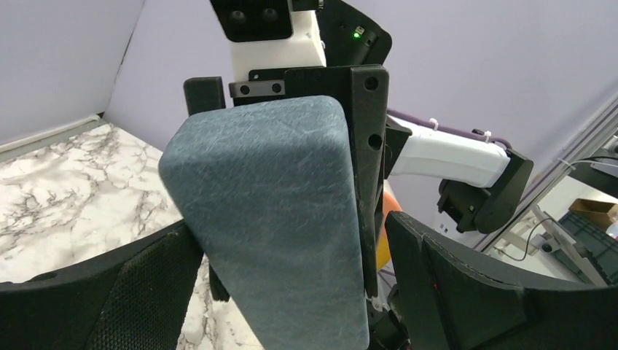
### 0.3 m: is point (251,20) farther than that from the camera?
No

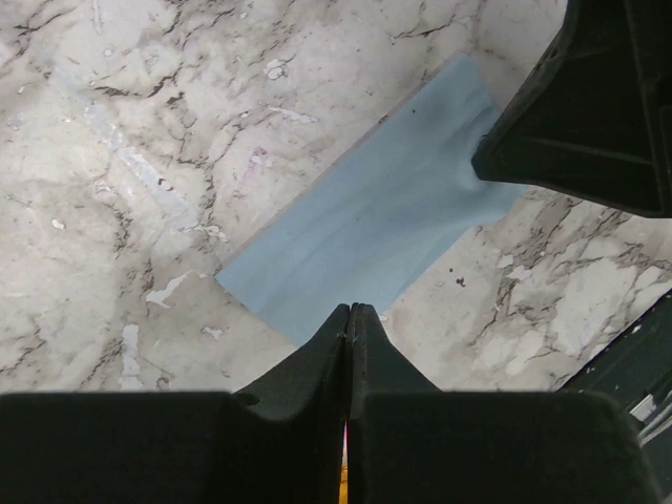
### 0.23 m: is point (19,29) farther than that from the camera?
No

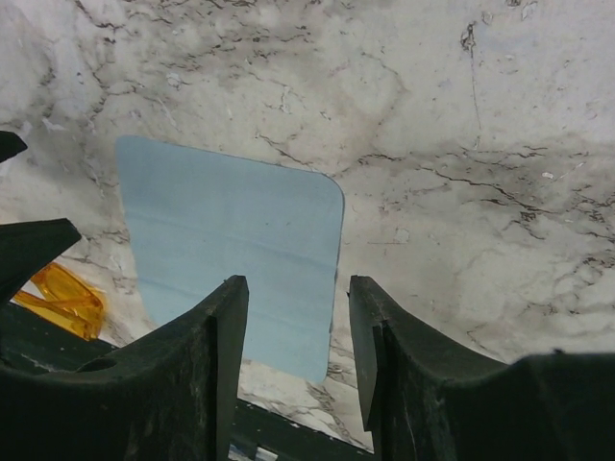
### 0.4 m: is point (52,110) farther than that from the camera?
No

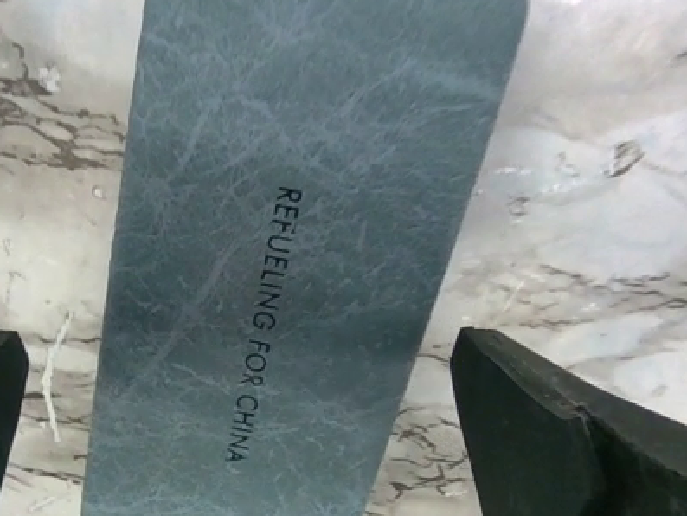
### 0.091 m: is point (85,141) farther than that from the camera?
Yes

